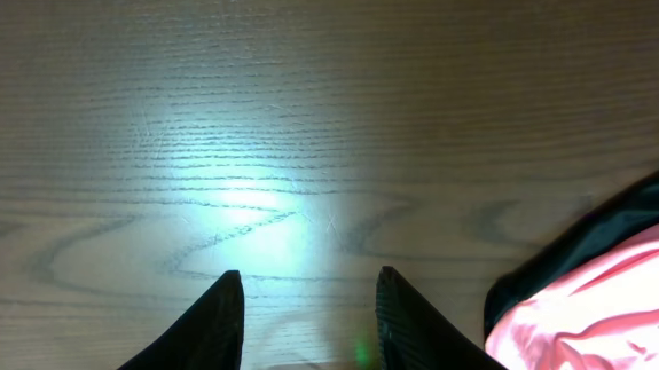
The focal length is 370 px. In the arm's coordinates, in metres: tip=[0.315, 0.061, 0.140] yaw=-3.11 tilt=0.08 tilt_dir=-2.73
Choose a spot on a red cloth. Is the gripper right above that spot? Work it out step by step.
Red cloth: pixel (597, 323)
Spot straight below the gripper: (290, 123)
Gap right in the image ≈ 0.261 m
Gap up in the image ≈ -0.179 m
Image right, in the arm's axes = (cos(yaw), sin(yaw)) = (cos(-3.11), sin(-3.11)) = (-1.000, -0.032)
Image up, in the arm's axes = (-sin(yaw), cos(yaw)) = (0.032, -1.000)
Move = gap right · image right + gap up · image up = 0.261 · (-1.000, -0.032) + (-0.179) · (0.032, -1.000) = (-0.267, 0.171) m
Goal = tip + move = (0.315, 0.061) + (-0.267, 0.171) = (0.048, 0.232) m
Length of the move = √((-0.267)² + 0.171²) = 0.317 m
Lined up (within 0.02 m)? 0.317 ≥ 0.02, so no
